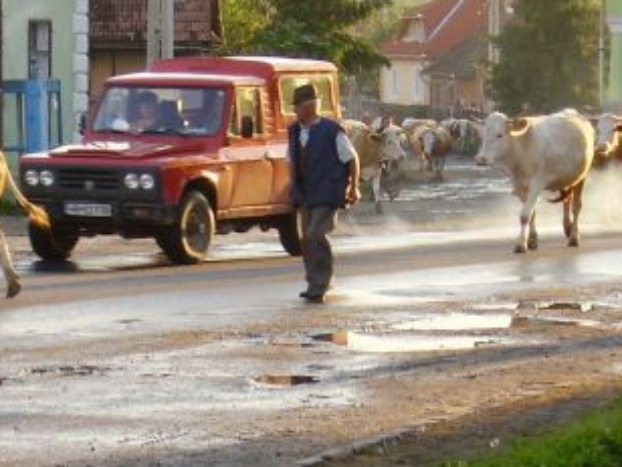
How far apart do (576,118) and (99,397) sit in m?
17.3

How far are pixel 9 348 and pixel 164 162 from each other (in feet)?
30.5

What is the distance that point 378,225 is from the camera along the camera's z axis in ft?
129

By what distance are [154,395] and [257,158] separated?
13.4 meters

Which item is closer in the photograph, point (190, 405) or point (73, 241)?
point (190, 405)

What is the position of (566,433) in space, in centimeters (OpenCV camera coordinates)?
(138, 108, 1340)

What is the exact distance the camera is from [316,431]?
1364 centimetres

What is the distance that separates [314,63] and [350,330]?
10839mm

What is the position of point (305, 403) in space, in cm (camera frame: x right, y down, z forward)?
(-3, 103, 1498)

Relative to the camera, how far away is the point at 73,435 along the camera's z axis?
1333 centimetres

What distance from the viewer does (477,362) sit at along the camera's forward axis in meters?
17.5

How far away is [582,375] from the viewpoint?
16860 mm

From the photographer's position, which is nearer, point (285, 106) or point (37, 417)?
point (37, 417)

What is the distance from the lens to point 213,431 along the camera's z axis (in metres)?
13.6

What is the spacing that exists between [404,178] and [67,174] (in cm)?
3297

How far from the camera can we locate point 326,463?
12.3 meters

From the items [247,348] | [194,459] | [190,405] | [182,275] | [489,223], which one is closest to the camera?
[194,459]

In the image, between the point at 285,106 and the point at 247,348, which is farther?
the point at 285,106

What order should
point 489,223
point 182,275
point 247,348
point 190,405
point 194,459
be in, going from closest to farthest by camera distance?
point 194,459
point 190,405
point 247,348
point 182,275
point 489,223

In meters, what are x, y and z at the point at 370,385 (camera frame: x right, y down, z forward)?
(0.38, 0.98, 15.97)

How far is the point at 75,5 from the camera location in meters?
46.4

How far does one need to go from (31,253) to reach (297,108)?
8519 mm

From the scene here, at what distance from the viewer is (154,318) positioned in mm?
20542
